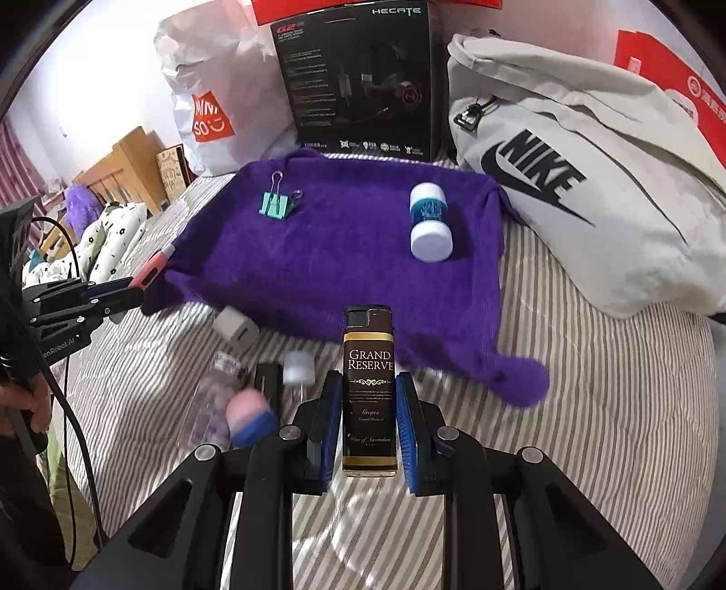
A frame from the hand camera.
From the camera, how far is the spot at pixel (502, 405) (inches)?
6.8
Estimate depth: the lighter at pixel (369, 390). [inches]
4.6
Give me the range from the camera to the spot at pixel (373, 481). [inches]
6.2
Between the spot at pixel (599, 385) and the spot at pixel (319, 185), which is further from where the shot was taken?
spot at pixel (319, 185)
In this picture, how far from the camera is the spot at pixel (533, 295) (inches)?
8.6
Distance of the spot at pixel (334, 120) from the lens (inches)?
13.1
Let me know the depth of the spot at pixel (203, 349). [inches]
9.0
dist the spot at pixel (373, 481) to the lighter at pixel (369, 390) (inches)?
3.5
